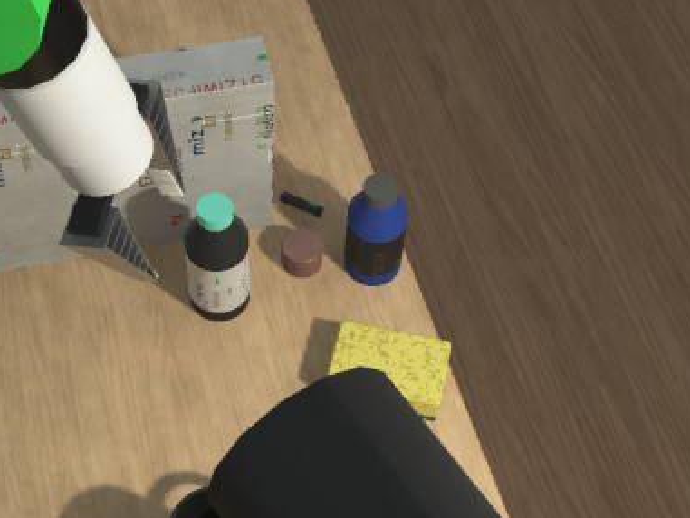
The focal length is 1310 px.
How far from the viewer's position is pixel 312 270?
1.195 metres

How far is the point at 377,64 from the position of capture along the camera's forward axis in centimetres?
263.7

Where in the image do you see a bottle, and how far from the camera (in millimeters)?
[375, 230], 1132 millimeters

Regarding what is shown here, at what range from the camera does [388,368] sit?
3.654ft

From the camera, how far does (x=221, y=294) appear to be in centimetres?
113.4

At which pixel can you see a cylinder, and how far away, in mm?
(301, 252), 1184 mm

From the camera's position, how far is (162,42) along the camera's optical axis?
4.466ft

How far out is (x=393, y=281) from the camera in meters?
1.203

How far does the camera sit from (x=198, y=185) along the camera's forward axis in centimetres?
115.5

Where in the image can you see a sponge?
[397,359]

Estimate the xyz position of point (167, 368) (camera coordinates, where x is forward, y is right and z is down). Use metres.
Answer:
(1.140, -0.155, 0.096)

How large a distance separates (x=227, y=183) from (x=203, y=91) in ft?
0.409

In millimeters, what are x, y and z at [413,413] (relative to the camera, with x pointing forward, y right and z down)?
(393, 20, 46)

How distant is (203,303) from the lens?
1.150 metres
